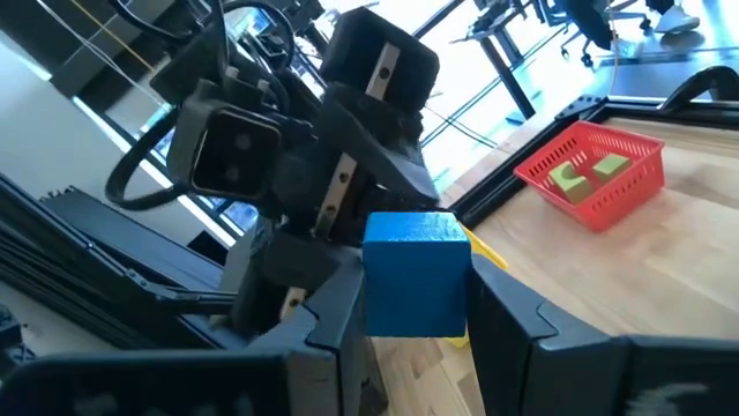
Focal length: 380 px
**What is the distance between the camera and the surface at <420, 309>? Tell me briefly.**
Estimated at 0.10 metres.

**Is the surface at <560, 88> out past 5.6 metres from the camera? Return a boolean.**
false

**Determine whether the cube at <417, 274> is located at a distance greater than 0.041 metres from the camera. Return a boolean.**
true

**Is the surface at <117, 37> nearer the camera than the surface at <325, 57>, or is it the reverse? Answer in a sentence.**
The surface at <325, 57> is in front.

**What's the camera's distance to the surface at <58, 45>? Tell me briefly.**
Somewhere near 2.99 metres.

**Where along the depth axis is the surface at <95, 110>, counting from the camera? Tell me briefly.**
Approximately 3.18 metres.

